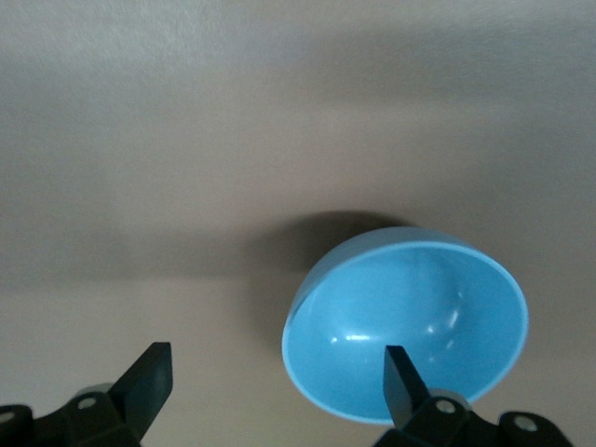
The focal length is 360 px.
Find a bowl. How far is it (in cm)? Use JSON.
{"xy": [416, 289], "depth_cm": 23.5}
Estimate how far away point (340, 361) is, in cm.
24.3
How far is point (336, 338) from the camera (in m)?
0.244
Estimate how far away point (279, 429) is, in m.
0.322
